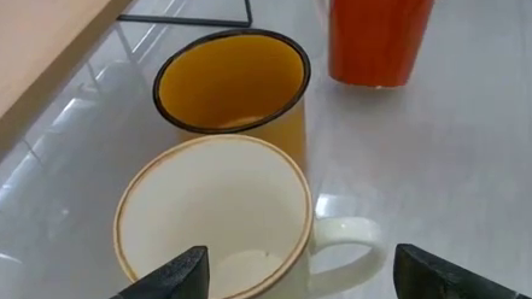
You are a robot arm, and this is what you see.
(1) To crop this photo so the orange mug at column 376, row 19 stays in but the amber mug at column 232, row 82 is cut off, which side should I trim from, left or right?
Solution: left
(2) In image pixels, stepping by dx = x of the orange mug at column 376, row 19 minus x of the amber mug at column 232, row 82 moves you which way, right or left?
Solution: right
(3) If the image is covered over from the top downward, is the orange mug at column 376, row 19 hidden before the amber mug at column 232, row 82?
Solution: yes
